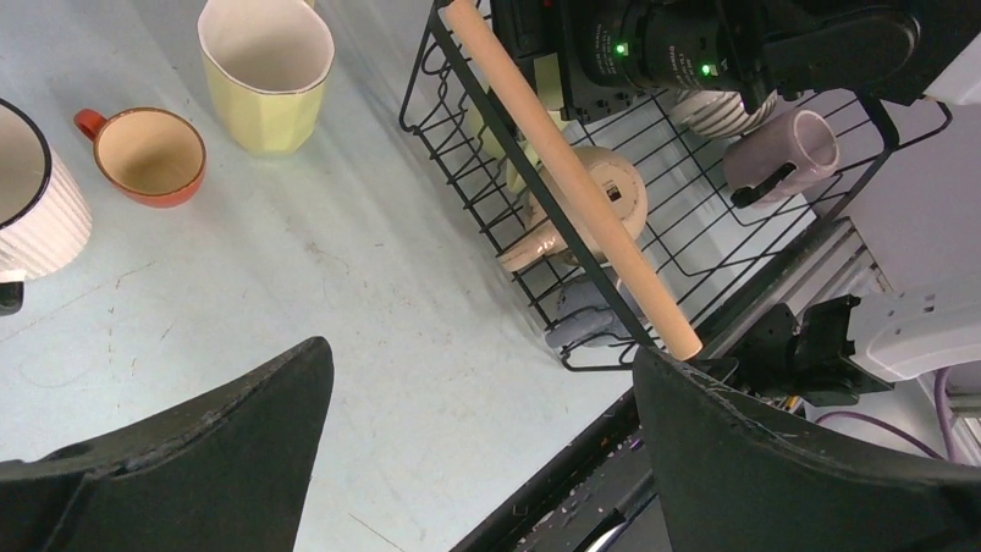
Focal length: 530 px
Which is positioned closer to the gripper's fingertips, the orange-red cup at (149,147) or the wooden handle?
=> wooden handle
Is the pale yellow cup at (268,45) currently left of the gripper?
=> Yep.
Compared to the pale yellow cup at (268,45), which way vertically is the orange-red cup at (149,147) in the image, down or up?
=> down
